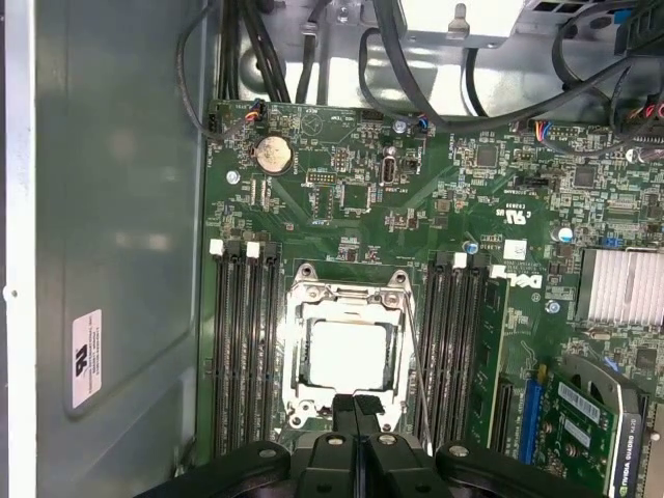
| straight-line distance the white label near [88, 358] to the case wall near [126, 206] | 58 mm. |
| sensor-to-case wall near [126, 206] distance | 161 mm. |
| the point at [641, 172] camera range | 241 mm. |
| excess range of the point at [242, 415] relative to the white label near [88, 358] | 116 mm. |
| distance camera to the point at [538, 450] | 241 mm. |
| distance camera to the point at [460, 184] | 244 mm. |
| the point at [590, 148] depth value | 241 mm. |
